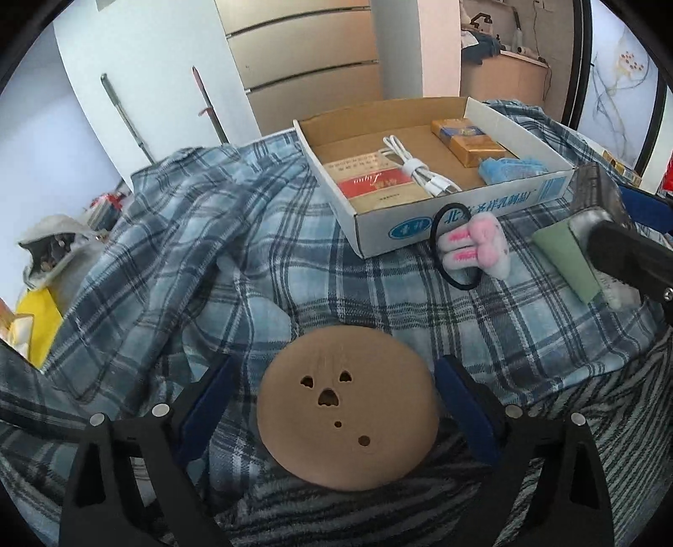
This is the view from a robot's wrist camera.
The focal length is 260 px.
**Question:** Depth comparison between the point at x=229, y=432 and the point at x=204, y=413: which is farther?
1) the point at x=204, y=413
2) the point at x=229, y=432
**Answer:** 2

**Question:** camera to the point at x=230, y=91 longer than camera to the point at x=485, y=301?
1) No
2) Yes
**Answer:** 2

**Question:** Does the camera see the point at x=477, y=259 at a greater distance than the point at x=359, y=349?
1) Yes
2) No
**Answer:** 1

**Question:** Depth estimate for the point at x=268, y=306, please.
1) 3.7 in
2) 5.6 in
**Answer:** 2

**Question:** Straight-line distance, the point at x=229, y=432 to the point at x=485, y=301?
1) 6.4 in
2) 10.3 in
**Answer:** 1

